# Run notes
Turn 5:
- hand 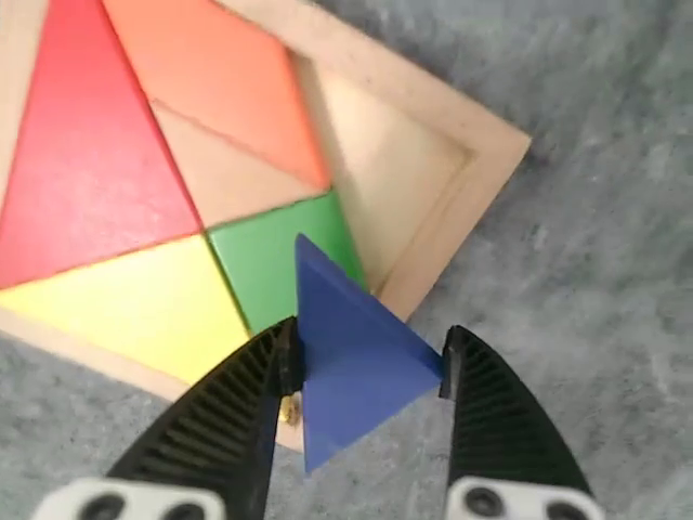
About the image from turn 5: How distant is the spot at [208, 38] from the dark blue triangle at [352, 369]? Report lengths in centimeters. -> 8.5
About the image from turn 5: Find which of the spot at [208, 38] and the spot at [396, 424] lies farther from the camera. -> spot at [396, 424]
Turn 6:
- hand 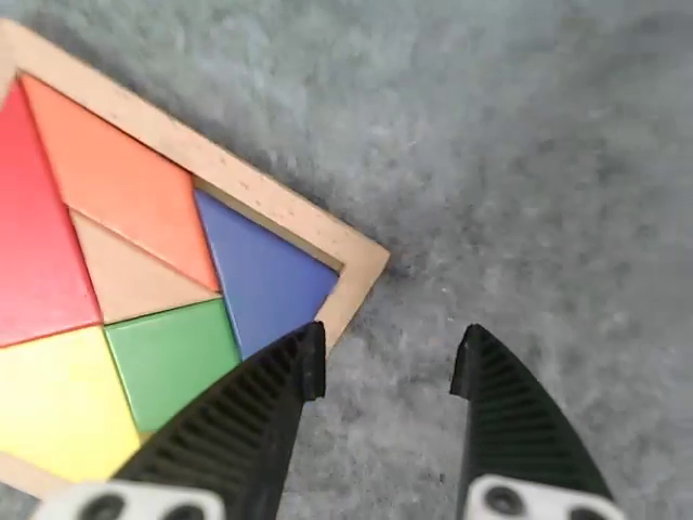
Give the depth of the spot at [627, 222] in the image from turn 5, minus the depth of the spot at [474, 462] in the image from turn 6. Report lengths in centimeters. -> 5.3
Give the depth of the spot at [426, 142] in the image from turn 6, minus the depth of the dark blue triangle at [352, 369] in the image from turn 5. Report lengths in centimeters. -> 2.4
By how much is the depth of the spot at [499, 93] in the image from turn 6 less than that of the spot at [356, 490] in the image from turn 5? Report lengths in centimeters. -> 3.9
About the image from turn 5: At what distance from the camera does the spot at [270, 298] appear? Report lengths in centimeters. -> 14.0
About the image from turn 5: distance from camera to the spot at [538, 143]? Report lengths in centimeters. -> 12.7
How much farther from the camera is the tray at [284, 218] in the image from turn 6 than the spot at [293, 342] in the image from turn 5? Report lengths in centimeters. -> 2.3
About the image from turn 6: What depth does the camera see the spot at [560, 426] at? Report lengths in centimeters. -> 9.1
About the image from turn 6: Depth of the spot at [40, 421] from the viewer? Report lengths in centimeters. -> 14.8
